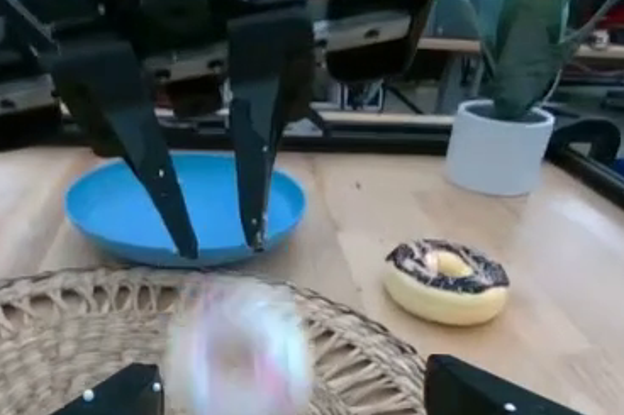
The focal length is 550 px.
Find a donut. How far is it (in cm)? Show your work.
Location: (446, 282)
Opposite edges: (385, 269), (505, 296)
Size in the image = sqrt((505 - 385)^2 + (296 - 269)^2) = 123 px
Real size ≈ 7.8 cm
Depth = focal length * real size / size in the image = 550 * 7.8 / 123 = 34.9 cm
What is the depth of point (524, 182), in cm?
56.3
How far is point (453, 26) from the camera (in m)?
2.009
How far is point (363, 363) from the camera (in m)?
0.315
